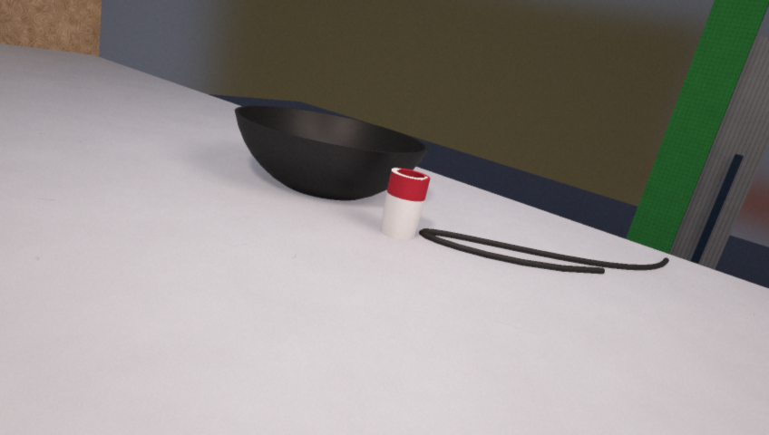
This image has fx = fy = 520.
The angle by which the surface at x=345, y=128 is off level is 68 deg.
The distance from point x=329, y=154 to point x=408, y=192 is 74 millimeters.
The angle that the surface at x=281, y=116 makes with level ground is 70 deg.
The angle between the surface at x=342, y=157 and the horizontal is 70 deg.
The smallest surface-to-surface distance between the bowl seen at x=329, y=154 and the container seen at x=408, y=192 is 17 millimeters.
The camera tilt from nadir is 73 deg.
